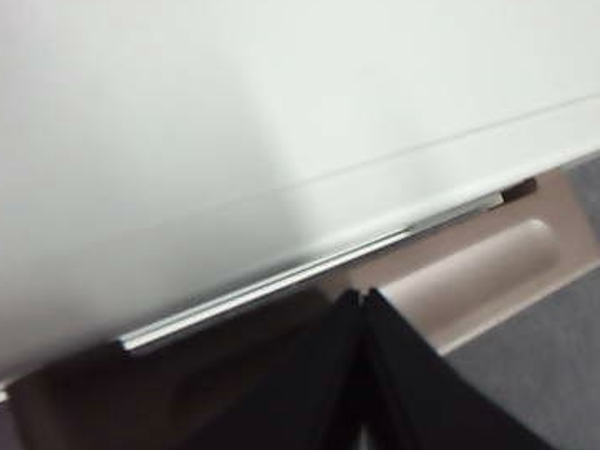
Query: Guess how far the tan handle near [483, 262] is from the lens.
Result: about 160 mm
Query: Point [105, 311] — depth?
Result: about 107 mm
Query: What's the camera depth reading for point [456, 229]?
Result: about 160 mm
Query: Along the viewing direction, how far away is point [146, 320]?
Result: about 110 mm
